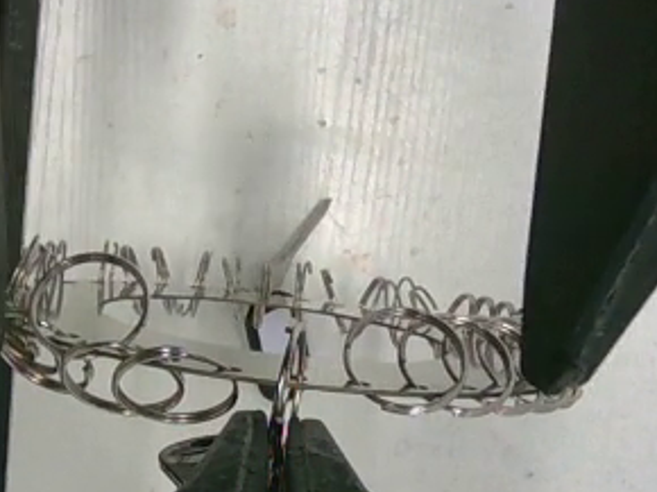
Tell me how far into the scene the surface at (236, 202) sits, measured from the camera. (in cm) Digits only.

33.8

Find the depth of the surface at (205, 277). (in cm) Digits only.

33.8

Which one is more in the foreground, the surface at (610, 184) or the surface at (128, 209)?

surface at (610, 184)

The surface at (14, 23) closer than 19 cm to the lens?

Nope

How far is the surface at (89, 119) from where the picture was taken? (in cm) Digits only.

33.0

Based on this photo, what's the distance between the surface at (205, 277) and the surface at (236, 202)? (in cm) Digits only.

3.1

